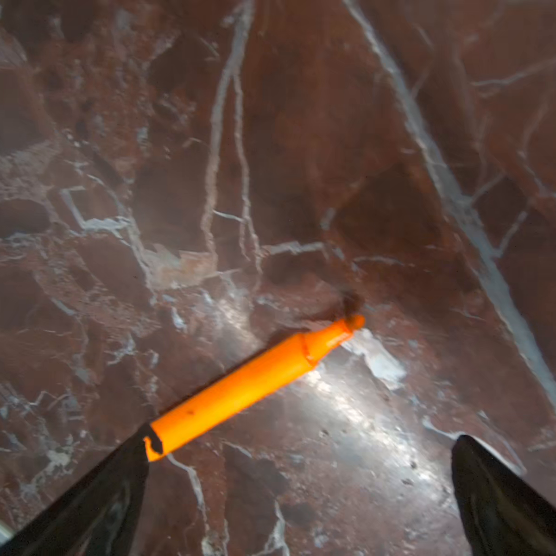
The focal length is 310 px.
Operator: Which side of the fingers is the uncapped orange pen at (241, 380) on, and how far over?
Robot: Left 2.4 centimetres.
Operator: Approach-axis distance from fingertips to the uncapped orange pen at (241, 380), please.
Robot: 4.3 centimetres.
